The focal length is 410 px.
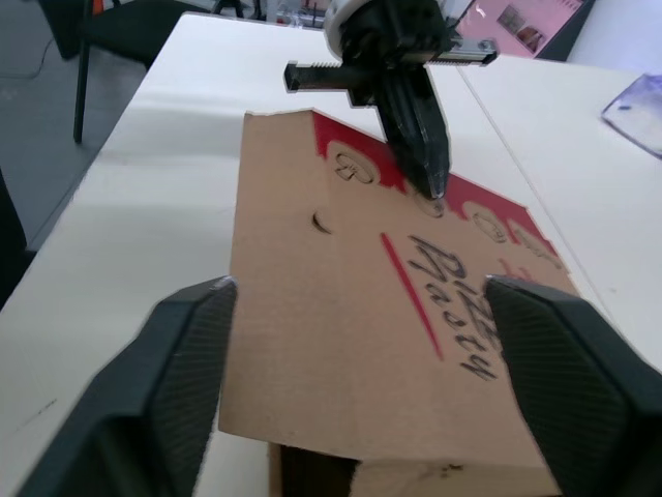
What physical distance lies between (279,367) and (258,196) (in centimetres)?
7.6

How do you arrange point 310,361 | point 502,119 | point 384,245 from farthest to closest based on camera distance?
point 502,119
point 384,245
point 310,361

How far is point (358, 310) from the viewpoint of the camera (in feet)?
0.443

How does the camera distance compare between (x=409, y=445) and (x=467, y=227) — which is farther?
(x=467, y=227)

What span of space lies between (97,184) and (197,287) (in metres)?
0.273

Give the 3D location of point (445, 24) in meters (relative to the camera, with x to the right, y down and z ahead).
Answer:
(0.058, -0.114, 0.204)

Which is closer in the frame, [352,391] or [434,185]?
[352,391]

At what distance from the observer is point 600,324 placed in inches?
2.70

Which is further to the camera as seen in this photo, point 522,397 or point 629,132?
point 629,132

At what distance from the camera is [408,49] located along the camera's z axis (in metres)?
0.202

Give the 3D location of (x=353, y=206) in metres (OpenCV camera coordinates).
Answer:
(0.009, -0.019, 0.175)

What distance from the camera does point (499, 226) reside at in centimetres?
23.7

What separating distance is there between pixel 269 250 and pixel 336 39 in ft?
0.455

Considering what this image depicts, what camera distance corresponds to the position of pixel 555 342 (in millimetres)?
72

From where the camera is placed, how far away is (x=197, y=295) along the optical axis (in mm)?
80

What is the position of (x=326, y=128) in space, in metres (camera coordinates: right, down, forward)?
(-0.003, -0.061, 0.204)

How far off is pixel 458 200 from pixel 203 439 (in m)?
0.193

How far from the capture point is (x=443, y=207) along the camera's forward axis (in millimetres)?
215

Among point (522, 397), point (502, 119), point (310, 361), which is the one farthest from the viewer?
point (502, 119)

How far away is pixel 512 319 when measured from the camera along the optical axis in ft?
0.291

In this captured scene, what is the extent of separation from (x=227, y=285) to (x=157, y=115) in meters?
0.349

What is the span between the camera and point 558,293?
7.9cm

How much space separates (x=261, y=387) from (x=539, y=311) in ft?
0.229
